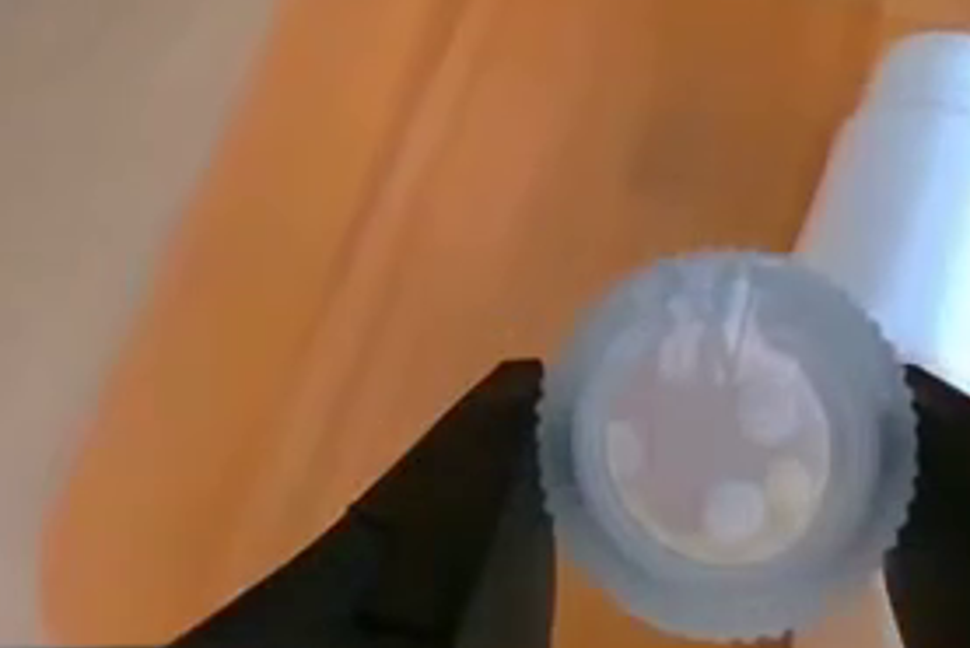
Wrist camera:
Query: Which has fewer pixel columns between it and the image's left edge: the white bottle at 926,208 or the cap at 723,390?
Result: the cap
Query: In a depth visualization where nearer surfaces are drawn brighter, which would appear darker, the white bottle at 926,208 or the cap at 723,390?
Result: the white bottle
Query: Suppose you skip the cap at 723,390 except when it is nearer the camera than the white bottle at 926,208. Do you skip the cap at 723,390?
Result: no
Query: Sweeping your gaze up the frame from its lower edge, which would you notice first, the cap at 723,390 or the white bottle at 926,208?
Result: the cap
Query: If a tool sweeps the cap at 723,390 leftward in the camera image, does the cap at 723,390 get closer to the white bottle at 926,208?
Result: no
